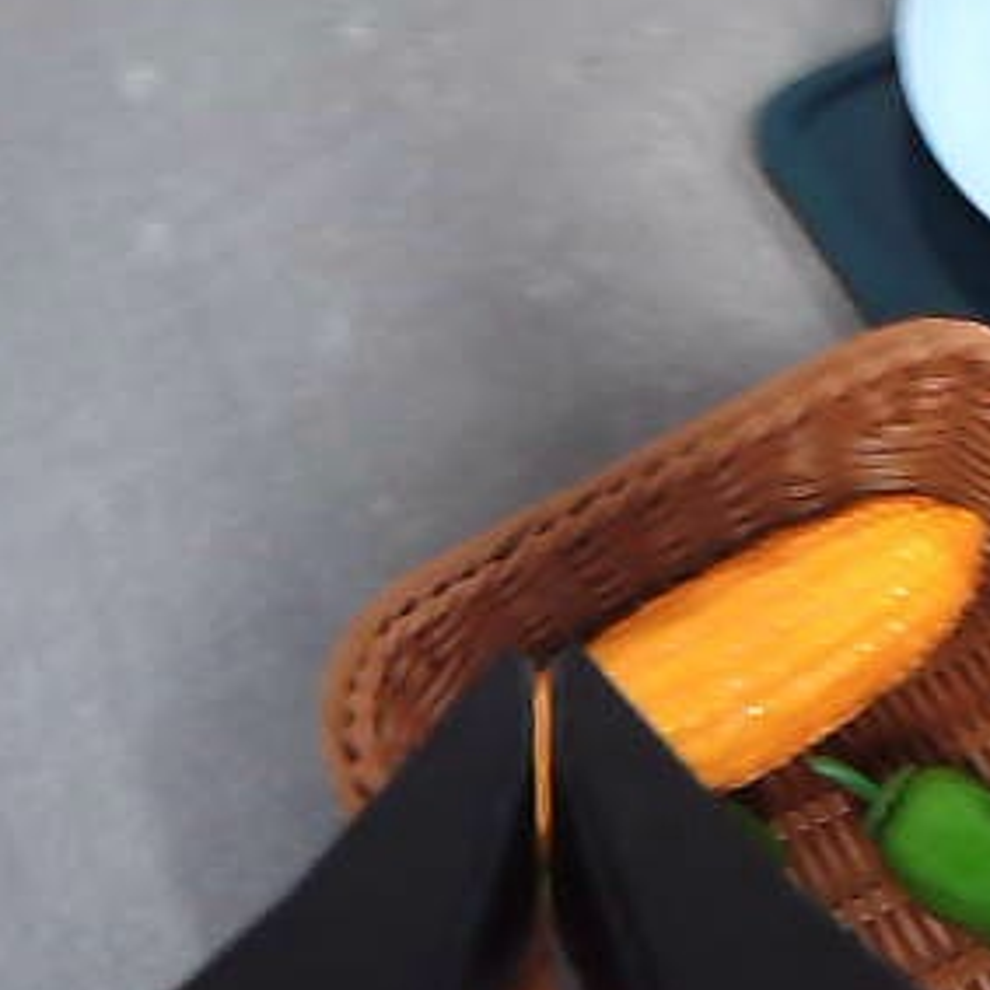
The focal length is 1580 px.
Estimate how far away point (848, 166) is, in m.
0.500
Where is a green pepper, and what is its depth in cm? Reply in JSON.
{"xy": [981, 865], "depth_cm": 34.8}
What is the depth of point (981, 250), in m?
0.476
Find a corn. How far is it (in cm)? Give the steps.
Position in the image: (764, 655)
Edge pixels: (762, 544), (859, 711)
Apparent span = √((859 − 762)² + (711 − 544)²) = 193 px
Actual span ≈ 4.5 cm
Distance from the camera = focal length × actual span ÷ apparent span = 1580 × 4.5 ÷ 193 = 36.8 cm
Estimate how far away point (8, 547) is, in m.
0.491
